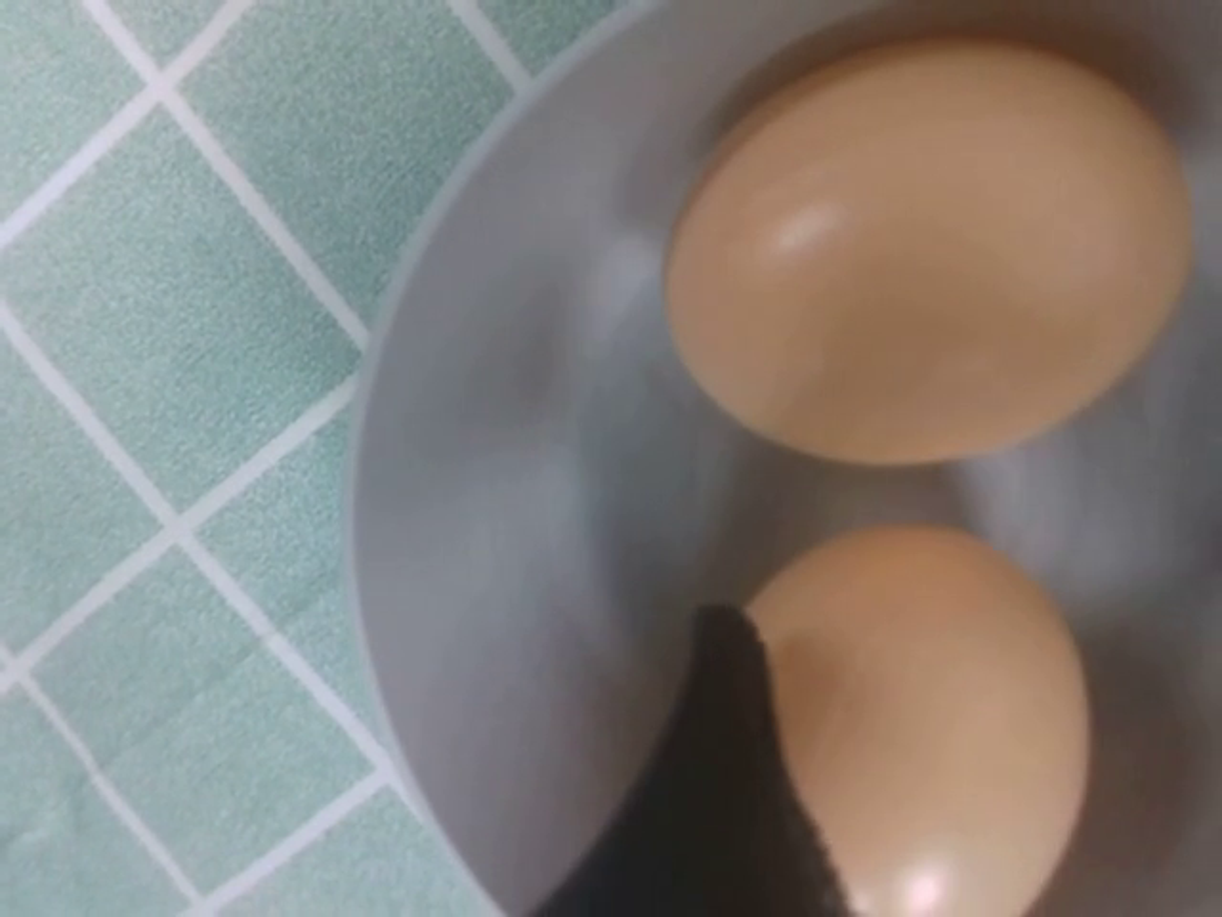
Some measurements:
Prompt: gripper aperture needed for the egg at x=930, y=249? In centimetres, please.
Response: 5.0 centimetres.

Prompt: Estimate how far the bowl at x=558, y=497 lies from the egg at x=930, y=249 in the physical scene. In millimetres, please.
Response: 64 millimetres.

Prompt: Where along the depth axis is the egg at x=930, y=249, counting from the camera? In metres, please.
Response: 0.106 metres.

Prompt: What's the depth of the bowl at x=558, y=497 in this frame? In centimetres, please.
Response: 15.4 centimetres.

